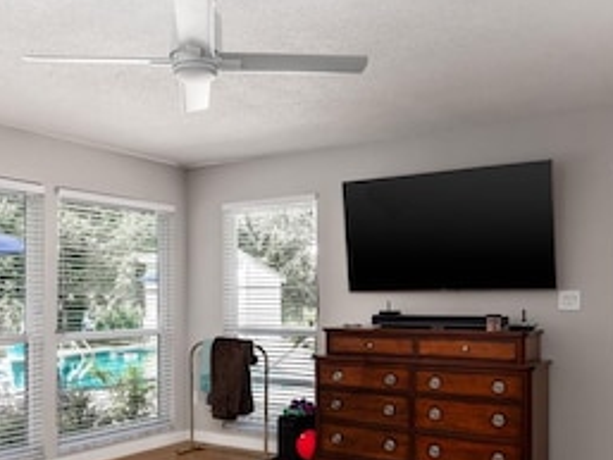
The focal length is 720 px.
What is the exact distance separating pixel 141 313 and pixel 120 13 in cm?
333

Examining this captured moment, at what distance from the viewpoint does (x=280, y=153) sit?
5782 millimetres

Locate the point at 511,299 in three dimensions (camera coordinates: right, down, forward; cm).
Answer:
(131, 47, 495)

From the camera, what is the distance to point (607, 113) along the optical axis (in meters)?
4.74

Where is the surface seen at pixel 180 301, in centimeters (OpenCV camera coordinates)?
(-111, 62, 612)

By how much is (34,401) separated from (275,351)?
1971 mm

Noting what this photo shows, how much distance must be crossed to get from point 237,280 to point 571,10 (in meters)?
3.58

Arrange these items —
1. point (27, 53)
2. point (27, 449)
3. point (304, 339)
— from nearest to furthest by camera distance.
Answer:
point (27, 53), point (27, 449), point (304, 339)

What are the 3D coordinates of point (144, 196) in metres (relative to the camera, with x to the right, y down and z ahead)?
(-1.33, -0.27, 5.76)

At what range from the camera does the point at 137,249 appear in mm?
5783

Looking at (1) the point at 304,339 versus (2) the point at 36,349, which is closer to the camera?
(2) the point at 36,349

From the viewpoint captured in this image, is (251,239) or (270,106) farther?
(251,239)

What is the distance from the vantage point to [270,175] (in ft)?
19.3

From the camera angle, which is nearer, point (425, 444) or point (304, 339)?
point (425, 444)

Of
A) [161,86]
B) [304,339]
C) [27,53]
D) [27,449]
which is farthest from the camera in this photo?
[304,339]

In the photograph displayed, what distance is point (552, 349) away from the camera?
4800 mm

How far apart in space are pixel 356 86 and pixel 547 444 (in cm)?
255

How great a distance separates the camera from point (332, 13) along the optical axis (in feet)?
9.86

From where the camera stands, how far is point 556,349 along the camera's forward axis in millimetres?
4780

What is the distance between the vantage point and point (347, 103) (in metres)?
4.35

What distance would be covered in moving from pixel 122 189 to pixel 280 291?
1.50 m

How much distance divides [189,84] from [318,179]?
2953 mm

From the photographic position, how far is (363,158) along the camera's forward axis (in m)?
5.47
